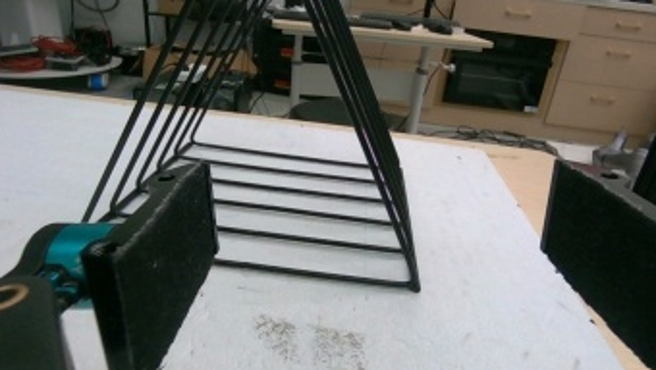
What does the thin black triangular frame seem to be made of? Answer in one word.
Metal
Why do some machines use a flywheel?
A flywheel stores rotational energy, which helps keep a machine's speed steady.
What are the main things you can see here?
Black wire rack, gripper jaws, white tabletop, drawers, desk
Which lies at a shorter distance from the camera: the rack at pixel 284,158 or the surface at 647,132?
rack at pixel 284,158
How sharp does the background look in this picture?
The background looks a little soft and grainy, though the furniture is still recognisable.
